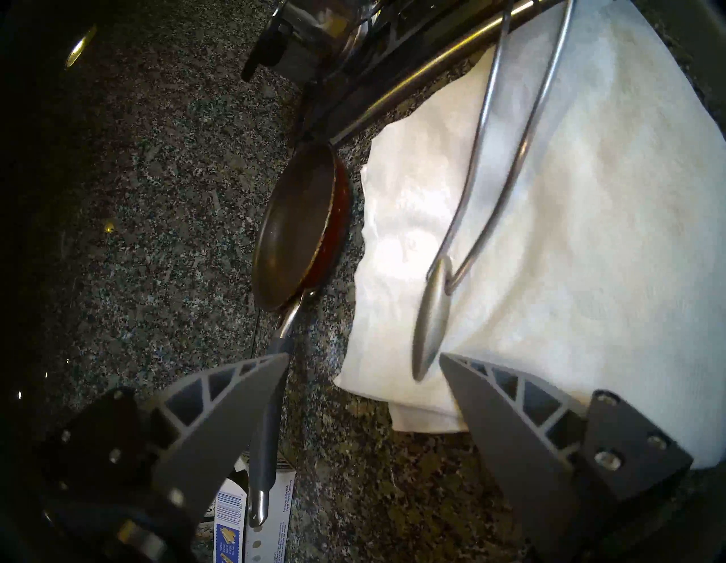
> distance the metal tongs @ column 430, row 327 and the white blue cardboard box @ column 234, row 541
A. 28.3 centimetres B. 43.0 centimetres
A. 28.3 centimetres
